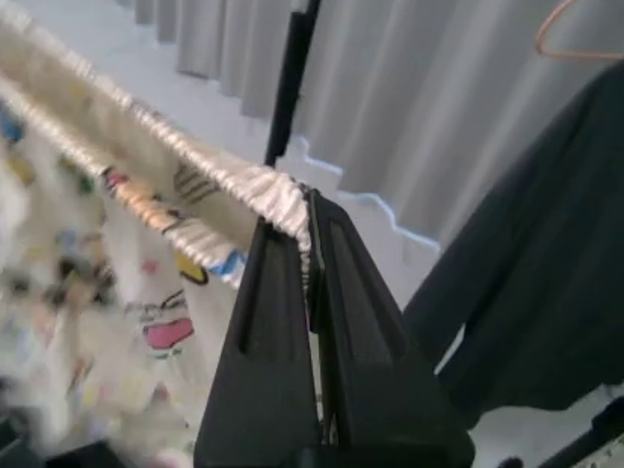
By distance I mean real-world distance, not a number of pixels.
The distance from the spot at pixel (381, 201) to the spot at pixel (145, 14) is 1.46 m.
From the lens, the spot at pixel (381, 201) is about 1.67 m away.
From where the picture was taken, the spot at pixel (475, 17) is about 1.21 m away.
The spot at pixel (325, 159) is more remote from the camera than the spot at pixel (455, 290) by 1.15 m.
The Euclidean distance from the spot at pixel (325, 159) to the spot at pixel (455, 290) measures 1.21 m.
